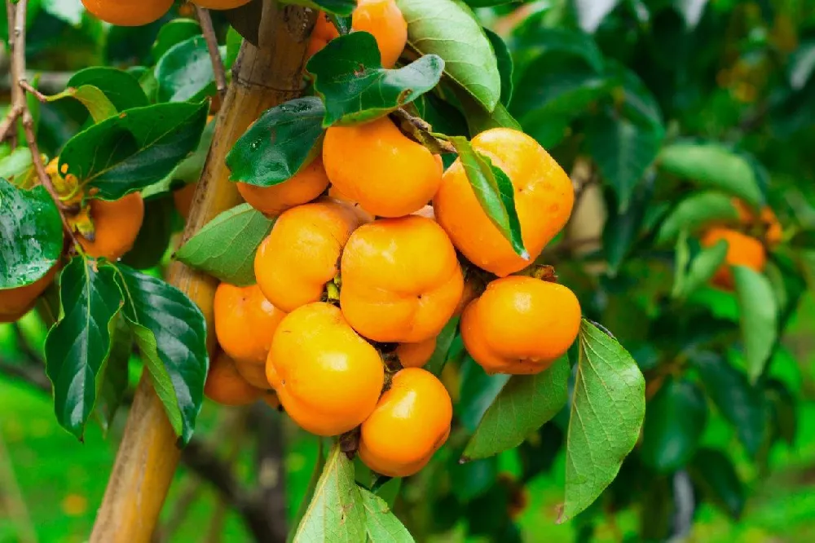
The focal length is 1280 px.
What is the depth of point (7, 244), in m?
0.67
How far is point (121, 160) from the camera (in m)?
0.72
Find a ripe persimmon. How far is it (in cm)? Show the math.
Location: (530, 201)
Endpoints: (464, 255), (546, 152)
Size in the image = √((546 - 464)² + (255 - 152)²) = 132 px
True size ≈ 6.6 cm
Distance = focal length · true size / size in the image = 1280 · 6.6 / 132 = 64.0 cm
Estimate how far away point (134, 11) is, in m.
0.64
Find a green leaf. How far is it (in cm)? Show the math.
Location: (601, 418)
Endpoints: (583, 509), (612, 338)
Size in the image = √((612 - 583)² + (509 - 338)²) = 173 px
True size ≈ 9.3 cm
Distance = focal length · true size / size in the image = 1280 · 9.3 / 173 = 68.8 cm
